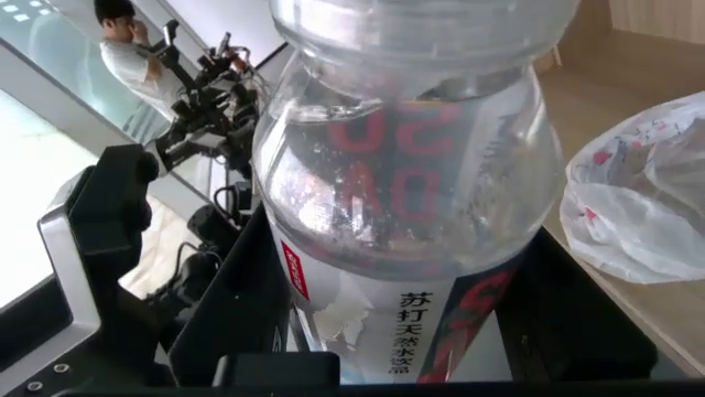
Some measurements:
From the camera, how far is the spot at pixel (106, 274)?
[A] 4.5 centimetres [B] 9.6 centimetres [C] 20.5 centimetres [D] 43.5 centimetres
C
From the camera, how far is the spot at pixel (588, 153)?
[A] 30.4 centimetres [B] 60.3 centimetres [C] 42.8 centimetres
B
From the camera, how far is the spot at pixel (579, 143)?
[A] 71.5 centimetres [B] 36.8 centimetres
A
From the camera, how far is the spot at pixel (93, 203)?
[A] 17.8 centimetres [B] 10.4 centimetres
A
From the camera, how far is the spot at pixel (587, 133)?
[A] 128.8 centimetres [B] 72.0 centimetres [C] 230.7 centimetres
B
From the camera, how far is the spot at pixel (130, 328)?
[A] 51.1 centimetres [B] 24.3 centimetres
B
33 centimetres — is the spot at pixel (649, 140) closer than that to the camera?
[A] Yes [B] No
B
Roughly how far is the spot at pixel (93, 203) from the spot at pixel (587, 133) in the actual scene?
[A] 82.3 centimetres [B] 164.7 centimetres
A
